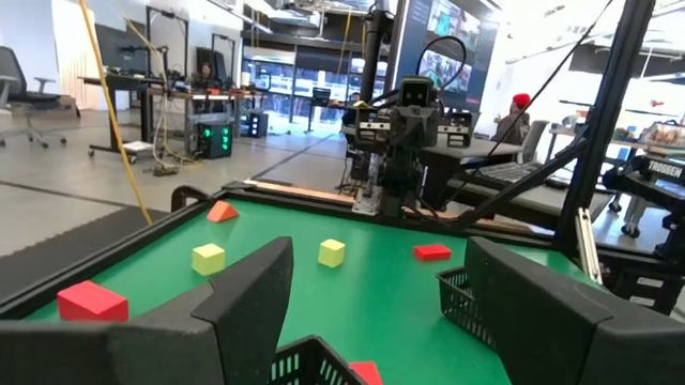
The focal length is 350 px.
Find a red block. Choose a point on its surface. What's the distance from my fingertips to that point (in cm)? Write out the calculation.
Where the fingertips would meet: pixel (377, 256), depth ≈ 11.0 cm
Red block: pixel (87, 303), depth ≈ 33.4 cm
Ahead = object depth - fingertip depth = 33.4 - 11.0 = 22.4 cm
Right of the fingertips ≈ -26.2 cm
Down from the fingertips ≈ 8.5 cm
Distance = √(ahead² + right² + down²) = √(22.4² + (-26.2)² + 8.5²) = 35.5 cm
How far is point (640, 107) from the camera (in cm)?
429.0
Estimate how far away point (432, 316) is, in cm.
43.9
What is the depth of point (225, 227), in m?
0.61
